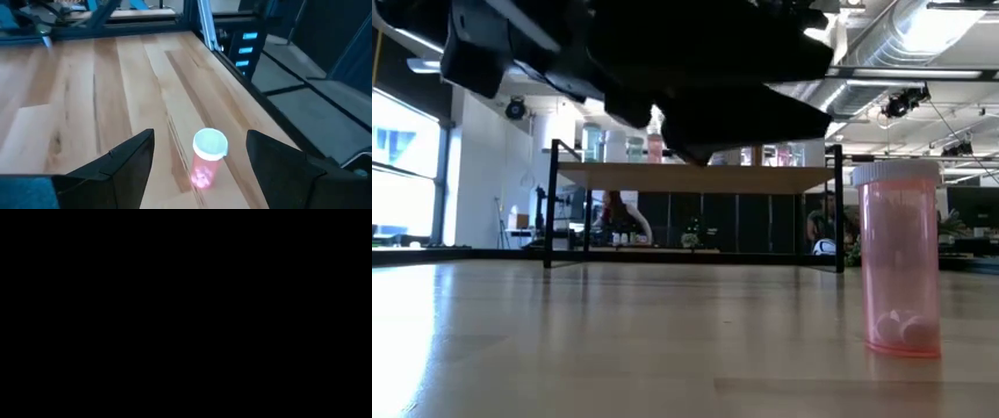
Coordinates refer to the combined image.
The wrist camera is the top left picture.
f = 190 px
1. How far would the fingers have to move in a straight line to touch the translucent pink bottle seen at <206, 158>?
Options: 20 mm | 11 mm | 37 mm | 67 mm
37 mm
